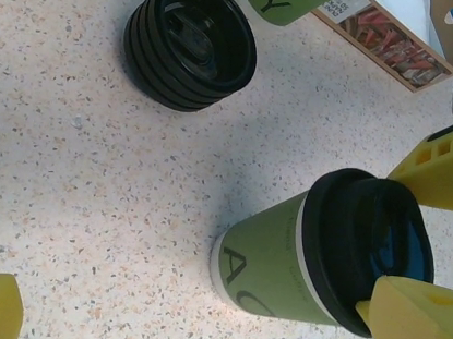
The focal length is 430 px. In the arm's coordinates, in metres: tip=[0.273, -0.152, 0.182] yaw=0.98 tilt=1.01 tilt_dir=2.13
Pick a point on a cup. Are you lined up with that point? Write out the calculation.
Cup: at (309, 256)
Going straight down, the gripper lands at: (21, 313)
Offset right in the image ≈ 0.104 m
Offset up in the image ≈ 0.025 m
Image right, in the arm's axes = (cos(yaw), sin(yaw)) = (cos(0.98), sin(0.98)) = (0.557, 0.830)
Image up, in the arm's axes = (-sin(yaw), cos(yaw)) = (-0.830, 0.557)
Move = offset right · image right + offset up · image up = 0.104 · (0.557, 0.830) + 0.025 · (-0.830, 0.557) = (0.037, 0.100) m
New position = tip + move = (0.273, -0.152) + (0.037, 0.100) = (0.310, -0.052) m
Distance to move = √(0.037² + 0.100²) = 0.107 m
Lined up (within 0.02 m)? 0.107 ≥ 0.02, so no
